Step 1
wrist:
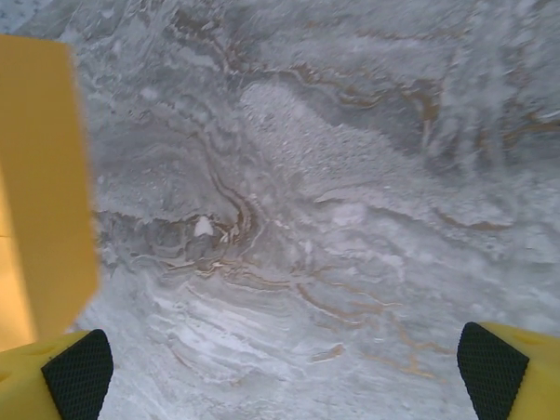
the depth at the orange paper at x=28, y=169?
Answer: 19.9 centimetres
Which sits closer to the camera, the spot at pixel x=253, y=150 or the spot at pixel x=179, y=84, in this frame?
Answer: the spot at pixel x=253, y=150
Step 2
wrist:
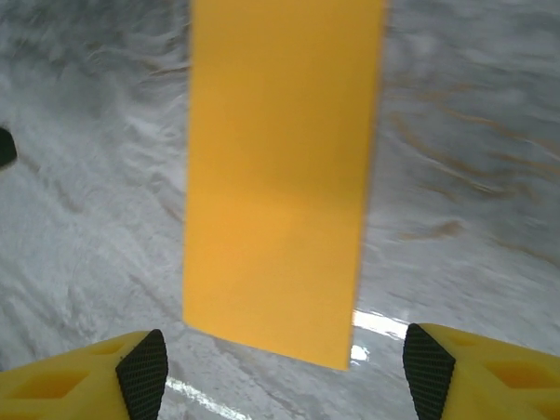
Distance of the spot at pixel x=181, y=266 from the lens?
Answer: 21.0 centimetres
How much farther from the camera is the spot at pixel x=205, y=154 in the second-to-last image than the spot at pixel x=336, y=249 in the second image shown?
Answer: 16.6 centimetres
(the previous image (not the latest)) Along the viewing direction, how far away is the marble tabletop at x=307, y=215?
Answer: 26.2 centimetres
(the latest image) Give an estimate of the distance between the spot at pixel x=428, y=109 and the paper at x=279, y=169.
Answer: 6.9 centimetres
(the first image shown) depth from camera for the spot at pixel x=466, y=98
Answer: 21.6 centimetres
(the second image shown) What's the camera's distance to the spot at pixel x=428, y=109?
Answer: 13.9 centimetres
